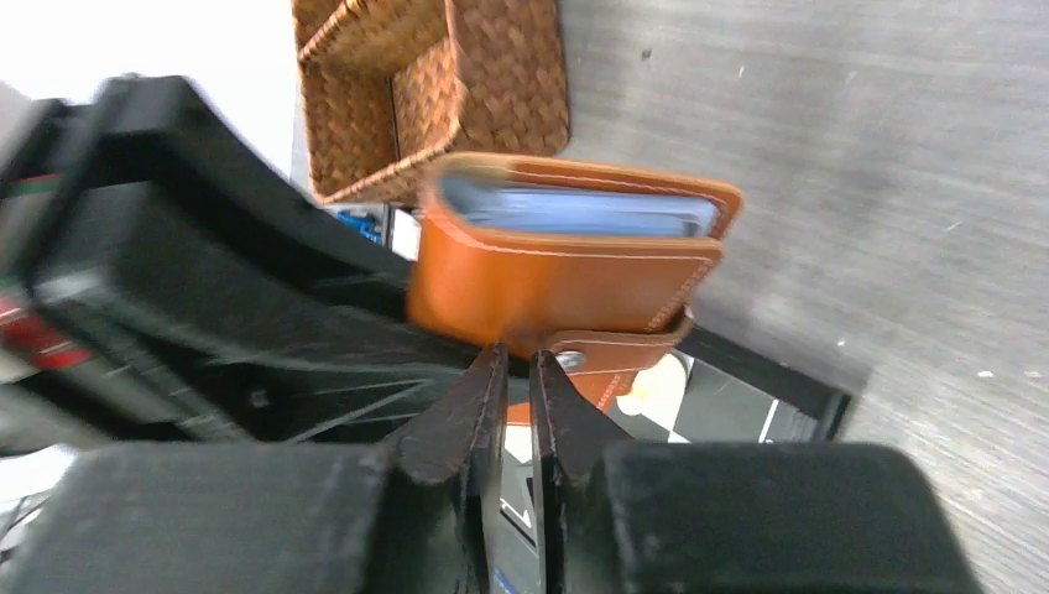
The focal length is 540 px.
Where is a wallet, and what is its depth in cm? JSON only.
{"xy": [569, 246], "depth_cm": 11.6}
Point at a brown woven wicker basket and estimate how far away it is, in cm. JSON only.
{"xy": [431, 73], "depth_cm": 39.5}
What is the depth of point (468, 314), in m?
0.135
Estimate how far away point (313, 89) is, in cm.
39.4
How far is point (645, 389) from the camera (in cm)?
24.0
